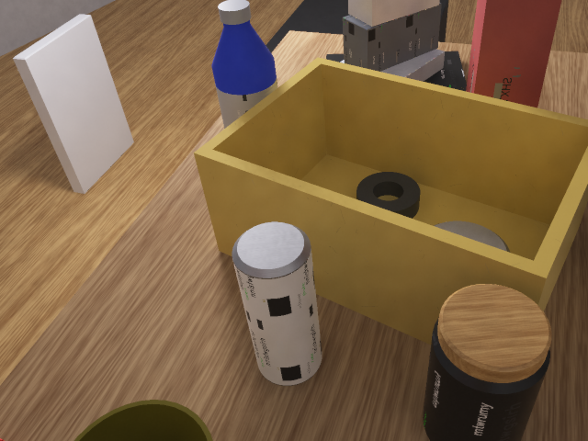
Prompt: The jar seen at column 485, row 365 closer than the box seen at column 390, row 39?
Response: Yes.

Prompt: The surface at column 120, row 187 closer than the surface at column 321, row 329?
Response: No.

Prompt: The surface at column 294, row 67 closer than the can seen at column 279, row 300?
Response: No.

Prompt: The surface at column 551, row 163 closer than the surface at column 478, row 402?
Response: No.

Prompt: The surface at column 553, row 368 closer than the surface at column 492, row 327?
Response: No.

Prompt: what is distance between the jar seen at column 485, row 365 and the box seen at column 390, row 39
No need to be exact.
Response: About 52 cm.

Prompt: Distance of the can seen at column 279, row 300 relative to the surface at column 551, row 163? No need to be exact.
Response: About 30 cm.

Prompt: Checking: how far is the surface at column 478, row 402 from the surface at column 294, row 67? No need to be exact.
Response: About 64 cm.

